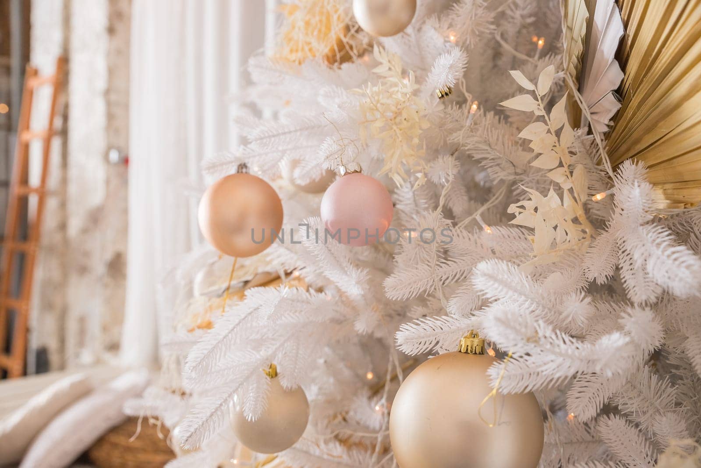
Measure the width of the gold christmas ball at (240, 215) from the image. Probably around 8.2 centimeters.
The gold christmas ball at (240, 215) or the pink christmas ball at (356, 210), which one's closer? Looks like the pink christmas ball.
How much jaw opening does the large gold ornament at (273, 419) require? roughly 6.7 centimeters
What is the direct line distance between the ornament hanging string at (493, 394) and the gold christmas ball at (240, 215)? About 30.7 centimeters.
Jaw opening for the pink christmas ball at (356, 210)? The pink christmas ball at (356, 210): about 6.3 centimeters.
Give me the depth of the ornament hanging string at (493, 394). Roughly 42.8 centimeters.
